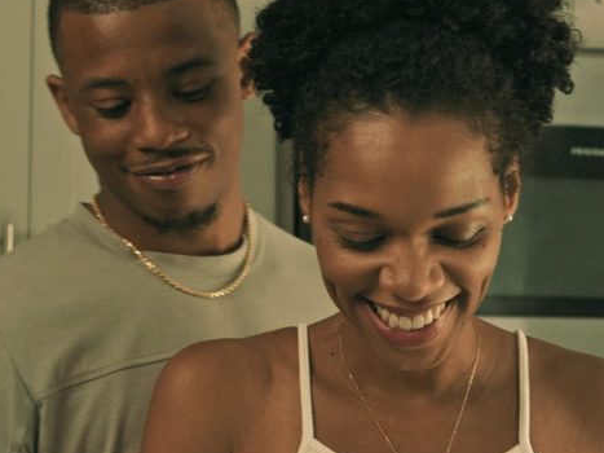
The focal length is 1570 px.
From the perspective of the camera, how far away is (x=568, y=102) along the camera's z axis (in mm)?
2297

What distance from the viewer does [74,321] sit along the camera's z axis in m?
1.35

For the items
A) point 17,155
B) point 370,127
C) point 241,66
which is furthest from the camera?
point 17,155

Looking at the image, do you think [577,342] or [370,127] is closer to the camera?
[370,127]

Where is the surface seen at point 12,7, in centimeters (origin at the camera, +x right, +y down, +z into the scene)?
(-42, -31, 224)

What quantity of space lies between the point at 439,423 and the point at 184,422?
203mm

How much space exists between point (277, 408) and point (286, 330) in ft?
0.30

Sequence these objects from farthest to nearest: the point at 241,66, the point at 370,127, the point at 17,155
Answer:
the point at 17,155
the point at 241,66
the point at 370,127

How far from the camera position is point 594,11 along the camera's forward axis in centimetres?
237

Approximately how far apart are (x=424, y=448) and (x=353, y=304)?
0.45ft

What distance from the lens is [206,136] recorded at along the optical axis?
4.45ft

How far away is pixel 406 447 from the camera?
1221 mm

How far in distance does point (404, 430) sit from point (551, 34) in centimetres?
33

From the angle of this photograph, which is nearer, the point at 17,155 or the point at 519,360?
the point at 519,360

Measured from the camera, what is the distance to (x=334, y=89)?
1190mm

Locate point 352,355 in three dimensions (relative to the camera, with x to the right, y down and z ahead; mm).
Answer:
(41, 104, 1268)

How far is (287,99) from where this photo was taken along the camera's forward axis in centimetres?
128

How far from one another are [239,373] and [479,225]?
230mm

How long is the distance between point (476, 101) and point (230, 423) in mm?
310

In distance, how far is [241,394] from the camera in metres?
1.23

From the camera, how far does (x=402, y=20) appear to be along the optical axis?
47.3 inches

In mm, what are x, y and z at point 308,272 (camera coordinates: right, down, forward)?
(6, 45, 1533)

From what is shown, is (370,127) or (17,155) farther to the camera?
(17,155)
